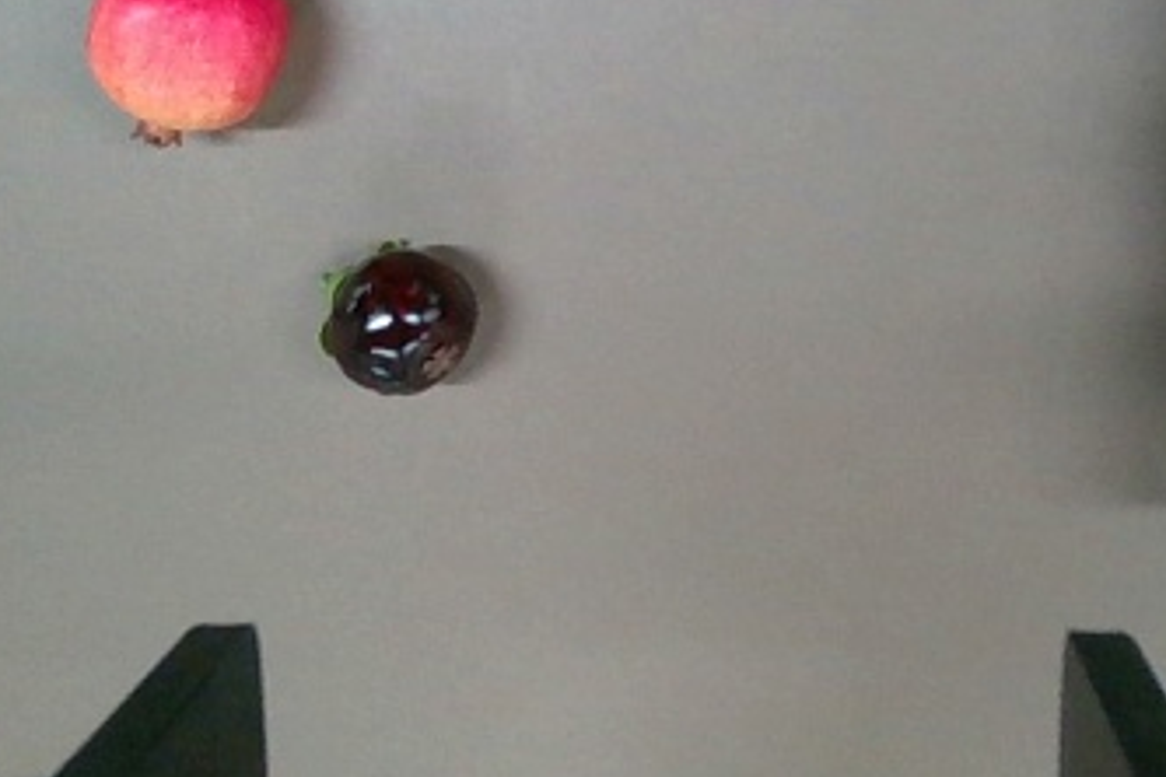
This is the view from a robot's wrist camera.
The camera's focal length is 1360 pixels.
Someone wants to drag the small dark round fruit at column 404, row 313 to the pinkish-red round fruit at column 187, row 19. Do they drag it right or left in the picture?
left
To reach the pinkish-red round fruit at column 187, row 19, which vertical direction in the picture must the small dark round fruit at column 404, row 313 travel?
up
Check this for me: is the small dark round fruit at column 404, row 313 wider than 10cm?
Nope
